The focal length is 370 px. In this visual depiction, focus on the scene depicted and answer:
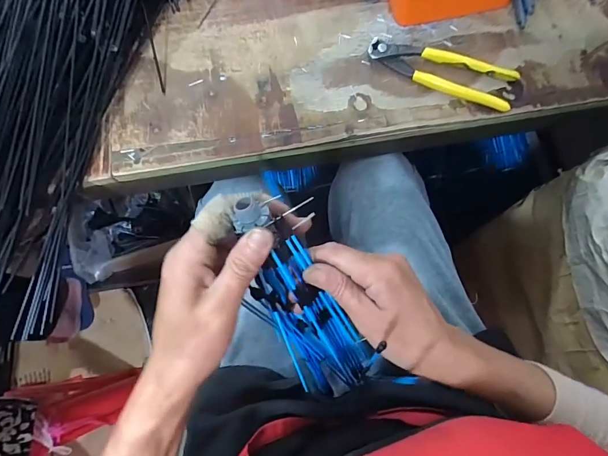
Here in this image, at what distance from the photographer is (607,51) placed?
387 mm

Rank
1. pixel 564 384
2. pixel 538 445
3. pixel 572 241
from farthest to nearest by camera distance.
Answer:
pixel 572 241, pixel 564 384, pixel 538 445

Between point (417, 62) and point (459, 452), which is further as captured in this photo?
point (417, 62)

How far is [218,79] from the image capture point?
42.9cm

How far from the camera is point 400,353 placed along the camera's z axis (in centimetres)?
26.6

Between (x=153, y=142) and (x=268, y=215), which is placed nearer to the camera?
(x=268, y=215)

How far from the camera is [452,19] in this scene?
0.43 meters

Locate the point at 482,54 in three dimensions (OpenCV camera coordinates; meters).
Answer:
(0.206, -0.200, 0.412)

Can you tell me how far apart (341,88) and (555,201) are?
0.32 meters

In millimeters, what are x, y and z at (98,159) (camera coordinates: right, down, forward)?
(-220, -74, 411)

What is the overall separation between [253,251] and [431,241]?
0.879 ft

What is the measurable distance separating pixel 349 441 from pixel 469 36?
0.48 metres

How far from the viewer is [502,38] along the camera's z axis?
415 millimetres

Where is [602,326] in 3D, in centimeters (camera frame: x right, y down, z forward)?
(33.2, 11.0, 39.1)

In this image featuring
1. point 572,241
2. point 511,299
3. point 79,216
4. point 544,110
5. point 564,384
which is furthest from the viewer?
point 79,216

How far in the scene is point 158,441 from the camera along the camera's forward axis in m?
0.25

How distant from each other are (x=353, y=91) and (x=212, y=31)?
187 mm

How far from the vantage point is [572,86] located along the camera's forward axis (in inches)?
15.15

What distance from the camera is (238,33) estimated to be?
44.5 cm

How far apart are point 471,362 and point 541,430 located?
0.06m

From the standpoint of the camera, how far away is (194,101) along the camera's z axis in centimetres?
42.2

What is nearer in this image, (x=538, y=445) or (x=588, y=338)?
(x=538, y=445)

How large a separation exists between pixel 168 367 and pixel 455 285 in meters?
0.33
